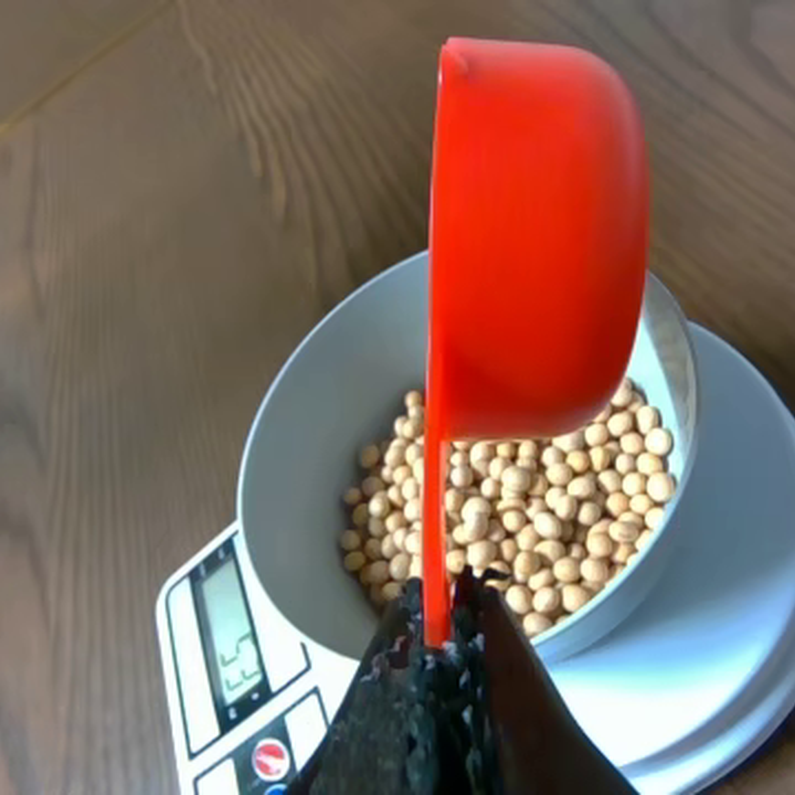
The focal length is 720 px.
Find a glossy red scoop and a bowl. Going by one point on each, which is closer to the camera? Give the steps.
Glossy red scoop: at (537, 224), depth ~ 9.4 cm
Bowl: at (332, 405), depth ~ 21.6 cm
Depths: 9.4 < 21.6
Answer: glossy red scoop
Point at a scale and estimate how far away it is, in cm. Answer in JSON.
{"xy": [681, 692], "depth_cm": 16.0}
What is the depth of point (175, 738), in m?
0.243
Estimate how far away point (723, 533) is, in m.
0.173
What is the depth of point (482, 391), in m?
0.100
